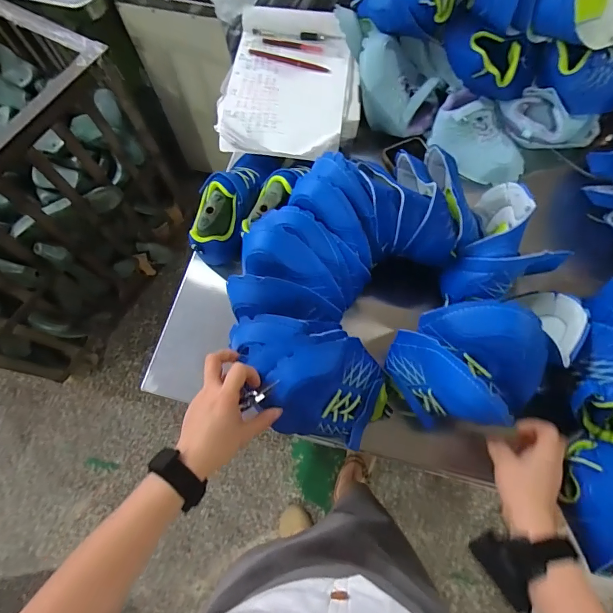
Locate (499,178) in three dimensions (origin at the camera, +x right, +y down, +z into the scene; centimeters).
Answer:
(33.6, -22.3, 67.2)

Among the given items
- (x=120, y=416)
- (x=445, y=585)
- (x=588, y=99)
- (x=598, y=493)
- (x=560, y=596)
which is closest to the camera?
(x=560, y=596)

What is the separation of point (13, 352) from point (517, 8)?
4.076 feet

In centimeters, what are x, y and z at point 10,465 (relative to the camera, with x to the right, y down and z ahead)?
(-98.0, 52.6, 127.8)

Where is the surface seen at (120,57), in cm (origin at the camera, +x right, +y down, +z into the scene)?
(-54.9, -73.1, 113.6)

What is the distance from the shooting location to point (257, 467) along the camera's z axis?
1.246 meters

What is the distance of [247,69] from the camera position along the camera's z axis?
2.094 ft

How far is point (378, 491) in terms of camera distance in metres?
1.203

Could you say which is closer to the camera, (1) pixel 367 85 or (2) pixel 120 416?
(1) pixel 367 85

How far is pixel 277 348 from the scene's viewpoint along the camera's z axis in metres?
0.451

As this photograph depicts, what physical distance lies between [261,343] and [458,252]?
0.292m

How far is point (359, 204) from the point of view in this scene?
517 millimetres

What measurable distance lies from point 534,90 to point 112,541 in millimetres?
851

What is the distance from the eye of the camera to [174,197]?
127.3 centimetres

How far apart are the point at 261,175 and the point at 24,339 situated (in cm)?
79.4

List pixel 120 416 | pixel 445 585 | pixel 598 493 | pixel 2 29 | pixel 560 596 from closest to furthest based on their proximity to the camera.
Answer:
pixel 560 596 → pixel 598 493 → pixel 2 29 → pixel 445 585 → pixel 120 416

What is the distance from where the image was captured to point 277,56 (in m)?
0.648

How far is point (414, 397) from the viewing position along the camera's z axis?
0.494 m

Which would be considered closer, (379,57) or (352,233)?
(352,233)

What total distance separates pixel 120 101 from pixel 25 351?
0.670 meters

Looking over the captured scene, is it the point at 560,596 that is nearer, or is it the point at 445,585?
the point at 560,596

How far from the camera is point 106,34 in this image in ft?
3.607
